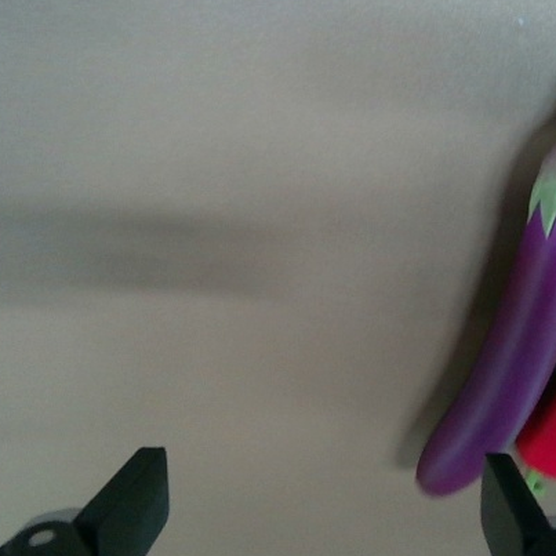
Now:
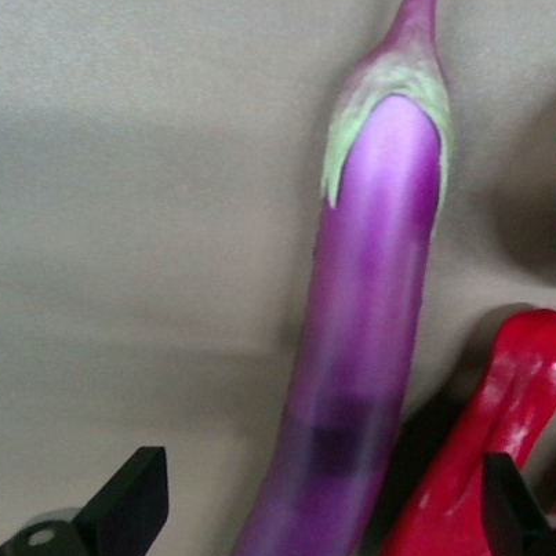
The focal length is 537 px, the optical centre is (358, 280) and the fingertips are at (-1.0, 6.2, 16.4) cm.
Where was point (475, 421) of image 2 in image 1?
out of view
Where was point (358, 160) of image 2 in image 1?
out of view
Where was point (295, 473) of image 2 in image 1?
[493, 385]
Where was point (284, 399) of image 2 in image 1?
[481, 341]
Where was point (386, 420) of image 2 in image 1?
out of view
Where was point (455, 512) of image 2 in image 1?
out of view
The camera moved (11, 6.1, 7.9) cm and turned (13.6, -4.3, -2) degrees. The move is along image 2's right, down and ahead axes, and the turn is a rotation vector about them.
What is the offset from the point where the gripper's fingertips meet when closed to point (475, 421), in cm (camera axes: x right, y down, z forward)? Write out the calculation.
Same point in image 1: out of view, so can't triangulate
Estimated depth ≈ 18.3 cm
Right of the camera = (x - centre x) · depth / focal length = (475 - 358) · 18.3 / 537 = 4.0 cm
Down from the camera = (y - centre y) · depth / focal length = (421 - 280) · 18.3 / 537 = 4.8 cm
From the fingertips = (right, down, depth) - fingertips = (4.0, 4.8, 18.3) - (-1.0, 6.2, 16.4) = (5.0, -1.4, 1.9) cm
Would the fingertips close on that exact spot? no
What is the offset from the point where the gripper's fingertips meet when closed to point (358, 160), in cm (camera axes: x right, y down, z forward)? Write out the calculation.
Same point in image 1: out of view, so can't triangulate
Estimated depth ≈ 14.8 cm
Right of the camera = (x - centre x) · depth / focal length = (358 - 358) · 14.8 / 537 = 0.0 cm
Down from the camera = (y - centre y) · depth / focal length = (160 - 280) · 14.8 / 537 = -3.3 cm
From the fingertips = (right, down, depth) - fingertips = (0.0, -3.3, 14.8) - (-1.0, 6.2, 16.4) = (1.0, -9.5, -1.6) cm
Would the fingertips close on that exact spot? no
